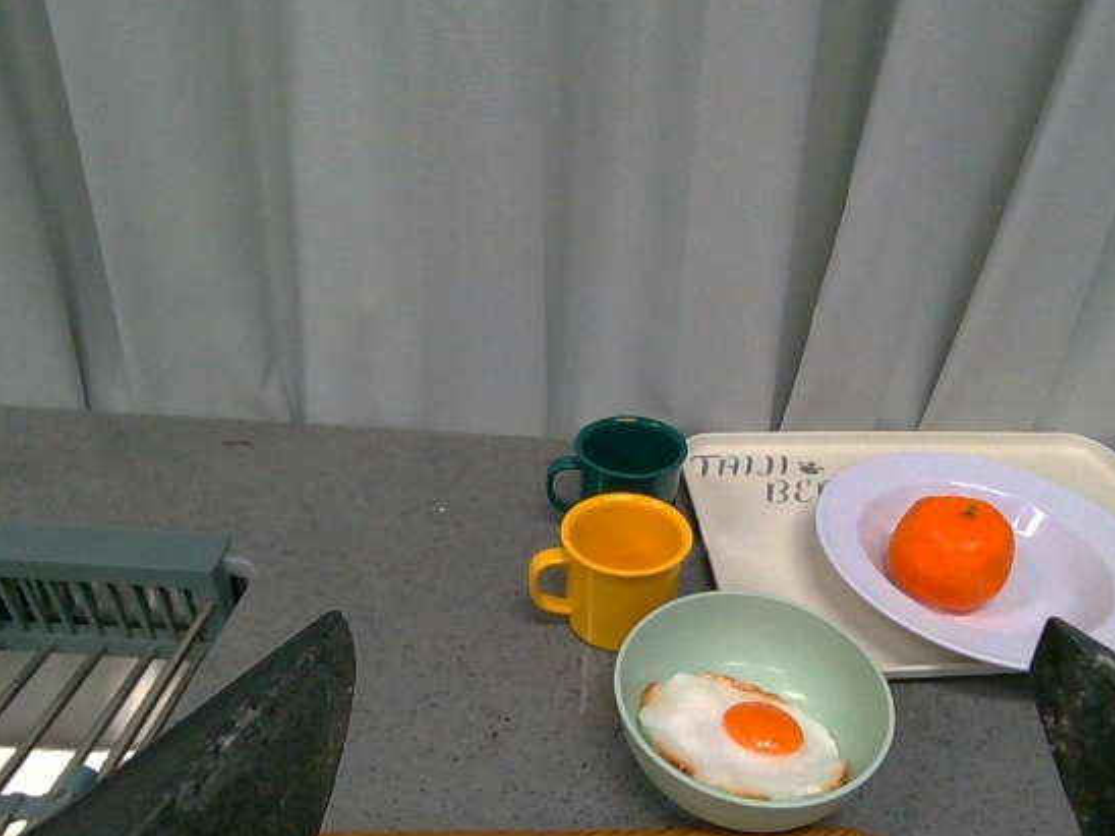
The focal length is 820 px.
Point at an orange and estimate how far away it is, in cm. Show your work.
Position in the image: (953, 544)
Edge pixels: (890, 540), (1011, 564)
Size in pixels = √((1011 − 890)² + (564 − 540)²) = 123 px
Physical size ≈ 7.4 cm
Distance from the camera = focal length × physical size ÷ size in pixels = 820 × 7.4 ÷ 123 = 49.3 cm
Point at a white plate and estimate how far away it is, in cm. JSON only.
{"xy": [1085, 572], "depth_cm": 56.3}
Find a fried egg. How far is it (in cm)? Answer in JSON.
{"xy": [719, 727], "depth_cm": 41.7}
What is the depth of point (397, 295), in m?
0.630
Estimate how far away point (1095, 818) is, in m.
0.087
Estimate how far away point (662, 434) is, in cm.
57.6
